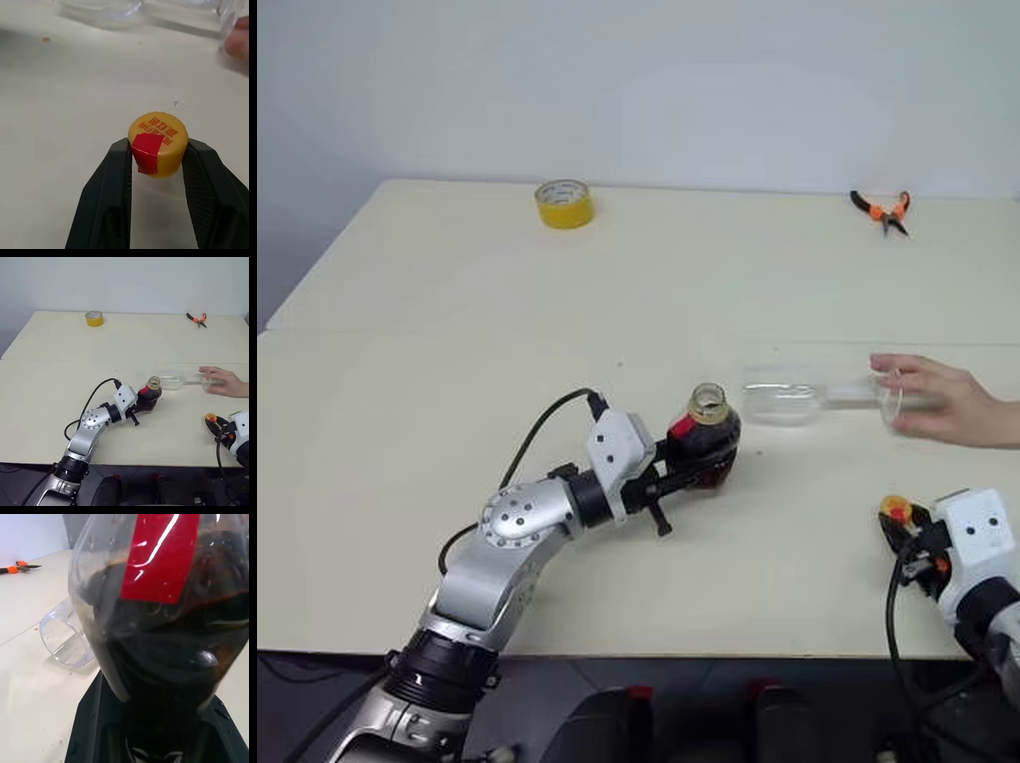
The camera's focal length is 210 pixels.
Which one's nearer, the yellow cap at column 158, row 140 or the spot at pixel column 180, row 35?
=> The yellow cap at column 158, row 140, by the look of it.
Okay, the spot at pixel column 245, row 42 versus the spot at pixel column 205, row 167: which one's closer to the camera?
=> The spot at pixel column 205, row 167 is the nearer one.
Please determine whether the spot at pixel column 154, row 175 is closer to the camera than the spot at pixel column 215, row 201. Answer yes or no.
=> No.
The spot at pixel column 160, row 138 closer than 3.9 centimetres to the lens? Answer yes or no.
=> No.
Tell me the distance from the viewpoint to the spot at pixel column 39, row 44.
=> Maybe 20.4 centimetres.
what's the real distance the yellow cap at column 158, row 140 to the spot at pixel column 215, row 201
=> I get 3.2 centimetres.
